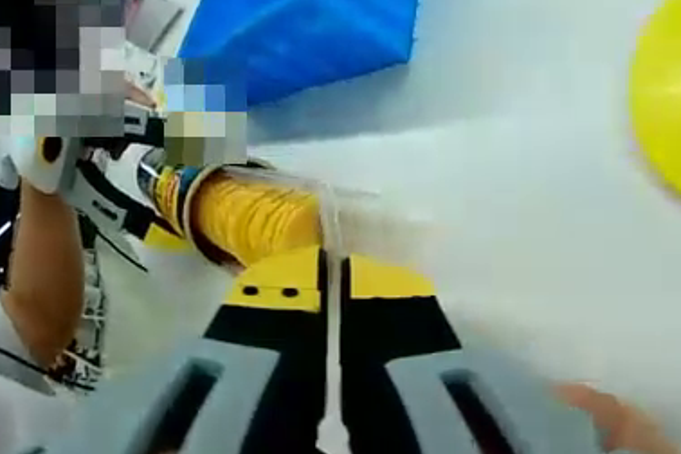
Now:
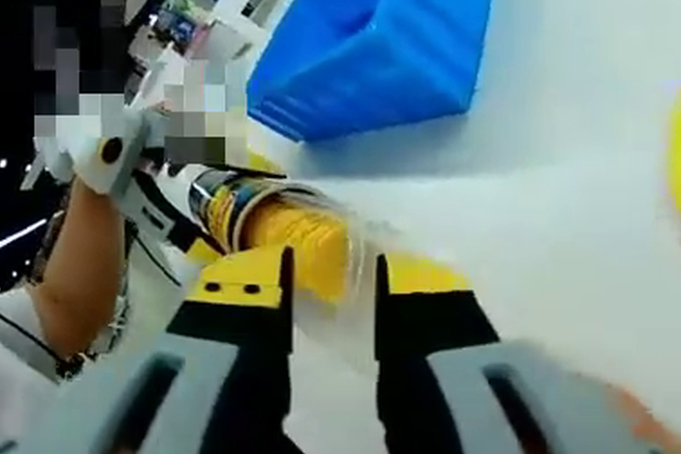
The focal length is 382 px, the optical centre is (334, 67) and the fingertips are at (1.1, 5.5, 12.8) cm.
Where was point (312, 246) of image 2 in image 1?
[279, 226]
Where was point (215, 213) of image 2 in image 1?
[163, 196]
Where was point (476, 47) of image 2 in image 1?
out of view
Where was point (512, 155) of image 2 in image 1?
[457, 106]
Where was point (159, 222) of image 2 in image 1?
[111, 213]
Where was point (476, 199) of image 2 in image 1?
[425, 154]
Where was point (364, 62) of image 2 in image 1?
[295, 19]
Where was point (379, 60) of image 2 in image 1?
[309, 16]
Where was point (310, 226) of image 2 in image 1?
[273, 204]
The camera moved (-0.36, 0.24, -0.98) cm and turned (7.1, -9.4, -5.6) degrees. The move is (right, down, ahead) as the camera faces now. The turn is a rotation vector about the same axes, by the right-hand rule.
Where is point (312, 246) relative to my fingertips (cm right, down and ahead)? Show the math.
Same point in image 1: (279, 226)
Lens distortion: too large to triangulate
Depth by eye ≈ 16.0 cm
Right of the camera ≈ -1.0 cm
Down from the camera ≈ 8.2 cm
From the fingertips = (right, down, depth) - fingertips = (-1.0, 8.2, 16.0) - (1.1, 5.5, 12.8) = (-2.1, 2.7, 3.2) cm
Would the fingertips close on that exact spot? no
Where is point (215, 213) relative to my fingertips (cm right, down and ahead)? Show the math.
Same point in image 1: (163, 196)
Lens distortion: too large to triangulate
Depth by eye ≈ 23.6 cm
Right of the camera ≈ -8.1 cm
Down from the camera ≈ 9.9 cm
From the fingertips = (right, down, depth) - fingertips = (-8.1, 9.9, 23.6) - (1.1, 5.5, 12.8) = (-9.2, 4.4, 10.8) cm
Would the fingertips close on that exact spot? no
